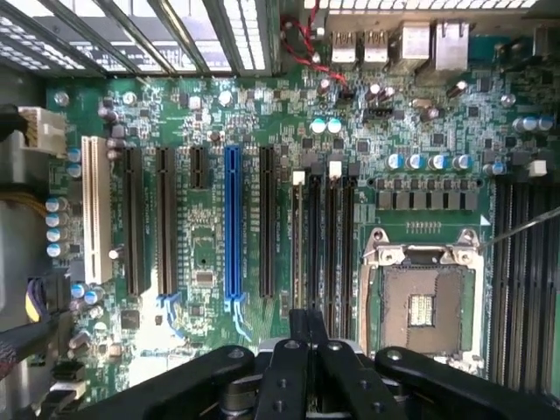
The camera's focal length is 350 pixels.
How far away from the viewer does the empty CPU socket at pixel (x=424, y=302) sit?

21.1 cm

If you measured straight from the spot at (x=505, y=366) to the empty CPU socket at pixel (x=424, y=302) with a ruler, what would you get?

6.6 cm

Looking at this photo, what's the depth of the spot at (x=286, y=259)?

21.2 cm

